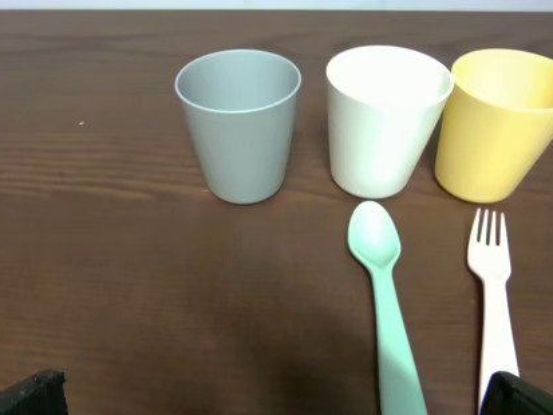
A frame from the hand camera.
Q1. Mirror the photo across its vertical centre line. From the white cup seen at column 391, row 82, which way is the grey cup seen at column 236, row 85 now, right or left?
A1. right

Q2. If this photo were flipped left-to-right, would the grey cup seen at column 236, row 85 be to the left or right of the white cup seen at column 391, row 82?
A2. right

